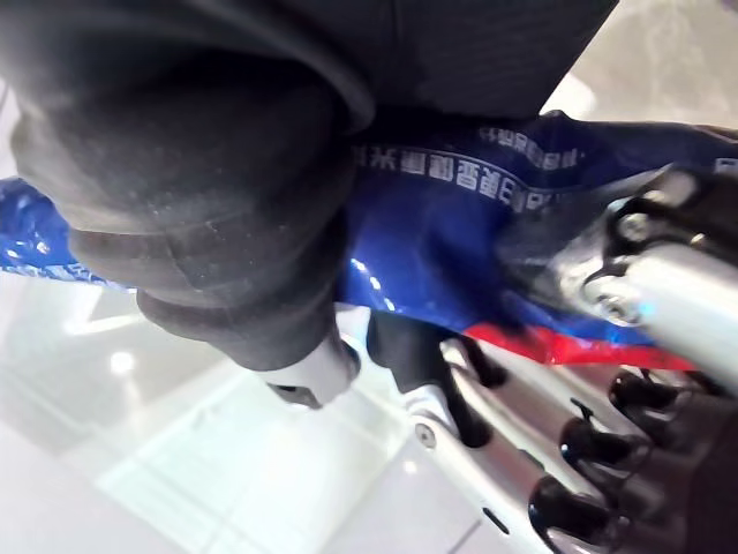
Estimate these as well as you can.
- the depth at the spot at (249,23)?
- It's about 0.063 m away.
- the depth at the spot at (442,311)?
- It's about 0.088 m away.
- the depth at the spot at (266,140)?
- It's about 0.078 m away.
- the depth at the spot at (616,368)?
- It's about 0.114 m away.
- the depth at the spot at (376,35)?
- It's about 0.074 m away.
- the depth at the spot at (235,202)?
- It's about 0.083 m away.
